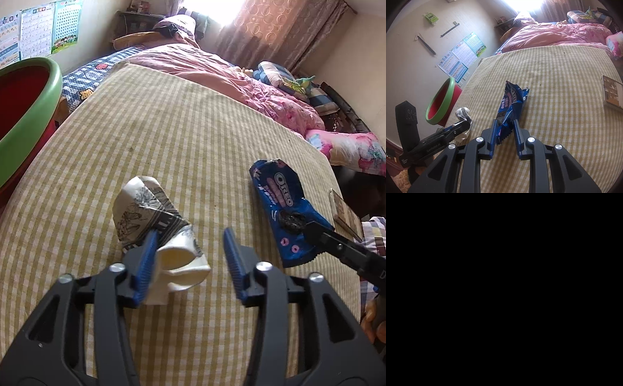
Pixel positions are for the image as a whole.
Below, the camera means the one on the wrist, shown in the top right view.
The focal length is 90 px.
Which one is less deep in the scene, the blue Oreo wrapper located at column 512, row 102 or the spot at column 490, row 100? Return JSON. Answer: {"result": "blue Oreo wrapper located at column 512, row 102"}
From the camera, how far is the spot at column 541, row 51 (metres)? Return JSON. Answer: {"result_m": 0.248}
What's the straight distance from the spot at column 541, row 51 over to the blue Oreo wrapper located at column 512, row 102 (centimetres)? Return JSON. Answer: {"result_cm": 22.3}
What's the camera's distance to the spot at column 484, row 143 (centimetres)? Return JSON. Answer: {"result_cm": 7.5}
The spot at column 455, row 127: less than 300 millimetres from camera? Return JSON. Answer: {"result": true}
